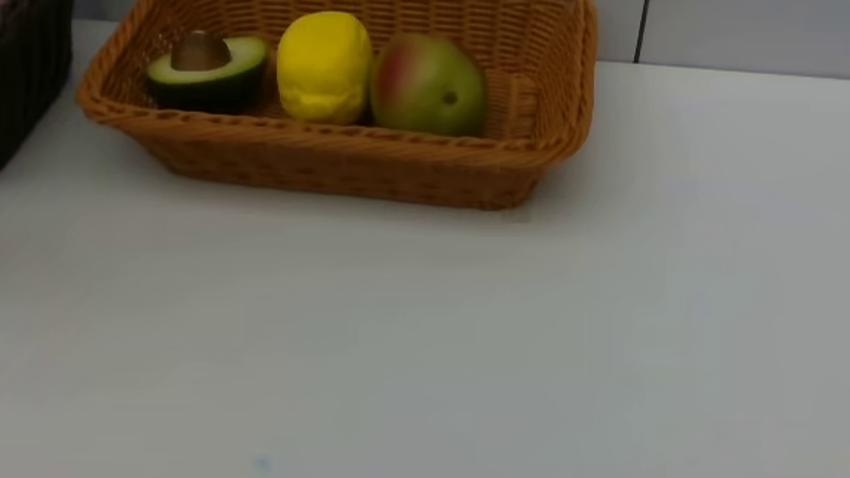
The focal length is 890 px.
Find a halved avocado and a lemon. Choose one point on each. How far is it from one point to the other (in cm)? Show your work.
Halved avocado: at (227, 88), depth ≈ 54.3 cm
Lemon: at (325, 54), depth ≈ 51.4 cm
Offset across the image ≈ 6.5 cm
Depth offset = 54.3 − 51.4 = 2.9 cm
Distance = √(offset across the image² + depth offset²) = √(6.5² + 2.9²) = 7.1 cm
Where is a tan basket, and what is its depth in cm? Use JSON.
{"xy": [527, 29], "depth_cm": 60.3}
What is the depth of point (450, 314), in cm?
47.4
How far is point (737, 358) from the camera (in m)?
0.46
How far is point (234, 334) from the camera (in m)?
0.46
